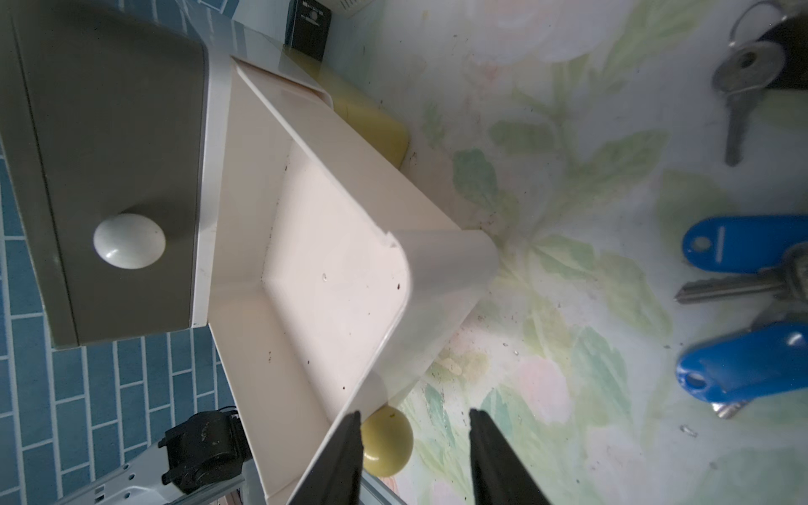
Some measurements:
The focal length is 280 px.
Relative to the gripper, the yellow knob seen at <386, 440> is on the left.
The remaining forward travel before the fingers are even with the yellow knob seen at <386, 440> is 0.8 in.
